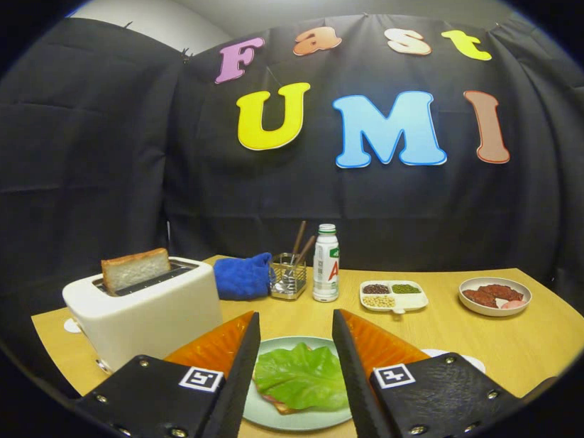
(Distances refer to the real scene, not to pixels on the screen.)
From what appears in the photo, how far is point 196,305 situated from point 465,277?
29.33 inches

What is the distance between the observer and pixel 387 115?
2.161 ft

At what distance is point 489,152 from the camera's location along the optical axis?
54.0cm

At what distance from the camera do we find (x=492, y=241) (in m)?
0.576

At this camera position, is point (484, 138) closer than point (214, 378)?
No

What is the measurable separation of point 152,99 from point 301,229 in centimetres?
107.8

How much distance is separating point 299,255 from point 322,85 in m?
0.708

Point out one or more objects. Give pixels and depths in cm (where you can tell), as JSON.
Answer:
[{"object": "pale round plate", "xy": [298, 420]}, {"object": "white toaster", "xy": [150, 316], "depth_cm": 19.2}, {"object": "green lettuce leaf", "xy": [302, 376], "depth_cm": 22.6}]

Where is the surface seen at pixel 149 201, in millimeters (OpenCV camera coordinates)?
(-685, -100, 966)

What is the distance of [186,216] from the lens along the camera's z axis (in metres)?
0.969

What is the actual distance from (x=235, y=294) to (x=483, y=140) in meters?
0.931

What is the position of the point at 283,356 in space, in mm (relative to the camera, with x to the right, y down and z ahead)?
(-14, 225, 277)

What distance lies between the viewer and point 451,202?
61.5cm

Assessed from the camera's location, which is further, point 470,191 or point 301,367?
point 470,191

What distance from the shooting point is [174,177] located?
0.986 meters

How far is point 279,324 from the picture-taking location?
41.0cm

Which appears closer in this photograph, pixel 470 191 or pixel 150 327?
pixel 150 327

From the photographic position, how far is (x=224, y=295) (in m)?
0.499
